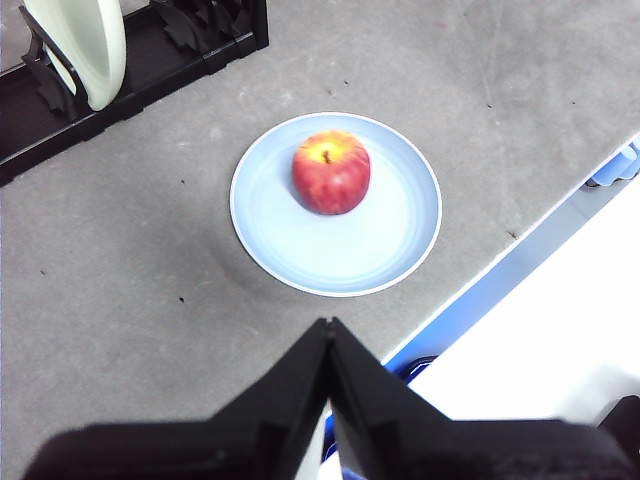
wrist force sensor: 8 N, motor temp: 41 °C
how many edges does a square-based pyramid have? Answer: Eight edges
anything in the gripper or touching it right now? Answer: Nothing
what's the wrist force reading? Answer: The wrist force sensor reads 8 N.
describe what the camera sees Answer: A red and yellow apple sits on a light blue plate on a grey surface, with a black rack holding a pale plate at the top left and the dark gripper at the bottom.
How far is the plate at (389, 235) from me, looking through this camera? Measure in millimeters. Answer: 434 millimeters
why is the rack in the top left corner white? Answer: It isn't white, the rack is black.
